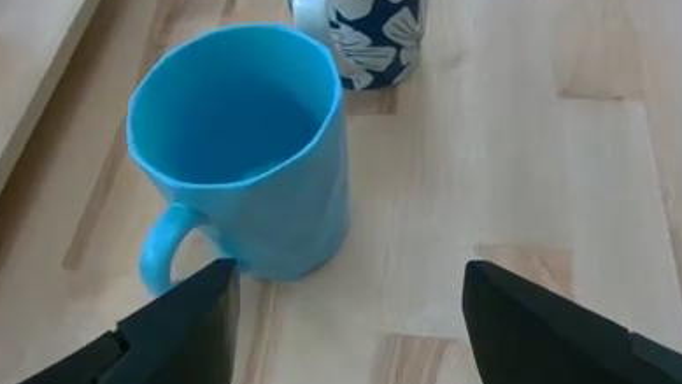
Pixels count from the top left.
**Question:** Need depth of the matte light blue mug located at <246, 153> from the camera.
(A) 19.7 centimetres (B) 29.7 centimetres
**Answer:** B

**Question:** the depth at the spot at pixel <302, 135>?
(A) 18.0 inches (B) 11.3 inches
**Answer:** B

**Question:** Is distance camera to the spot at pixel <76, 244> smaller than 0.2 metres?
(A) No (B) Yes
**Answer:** A

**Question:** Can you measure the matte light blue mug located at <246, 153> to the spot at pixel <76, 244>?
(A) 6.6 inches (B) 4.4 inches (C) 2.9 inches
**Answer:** B

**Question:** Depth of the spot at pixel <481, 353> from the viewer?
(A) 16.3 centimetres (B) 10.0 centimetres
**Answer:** B

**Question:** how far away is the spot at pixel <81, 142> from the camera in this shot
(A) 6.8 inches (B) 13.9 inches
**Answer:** B

